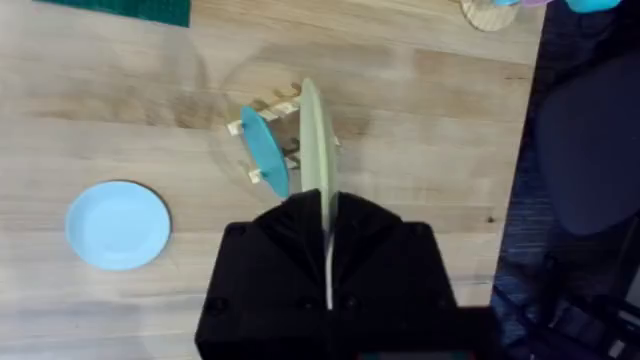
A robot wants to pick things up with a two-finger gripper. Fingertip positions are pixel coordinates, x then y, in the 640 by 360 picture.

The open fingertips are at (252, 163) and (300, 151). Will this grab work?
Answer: Yes

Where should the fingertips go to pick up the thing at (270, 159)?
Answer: [[252, 162], [296, 141]]

